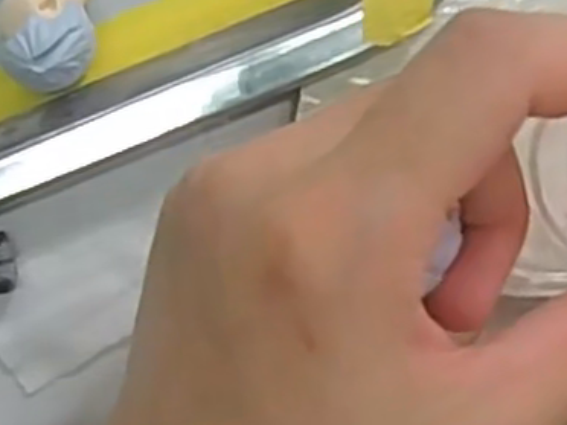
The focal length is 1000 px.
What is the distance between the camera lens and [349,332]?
0.149 meters

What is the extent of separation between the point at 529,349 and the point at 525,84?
0.044 meters

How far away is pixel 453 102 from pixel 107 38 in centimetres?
11.4

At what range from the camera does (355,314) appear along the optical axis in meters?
0.148

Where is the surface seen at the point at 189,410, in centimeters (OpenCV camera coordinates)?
(-1.5, 3.2, 16.4)

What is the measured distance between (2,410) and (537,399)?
139mm

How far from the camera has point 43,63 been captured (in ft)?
0.723

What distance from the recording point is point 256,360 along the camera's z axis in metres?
0.156

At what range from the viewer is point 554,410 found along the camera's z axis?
17.1 cm

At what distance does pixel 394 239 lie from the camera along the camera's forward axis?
0.149 m

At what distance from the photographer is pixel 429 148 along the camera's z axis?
0.487 feet

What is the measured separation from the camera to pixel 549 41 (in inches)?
6.08

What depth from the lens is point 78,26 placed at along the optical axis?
0.729 feet

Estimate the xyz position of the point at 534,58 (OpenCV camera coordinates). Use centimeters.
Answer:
(3.5, -2.2, 15.2)

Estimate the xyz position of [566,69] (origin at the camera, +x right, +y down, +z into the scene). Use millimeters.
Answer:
(40, -21, 155)

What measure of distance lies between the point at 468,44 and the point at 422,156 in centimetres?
1.8
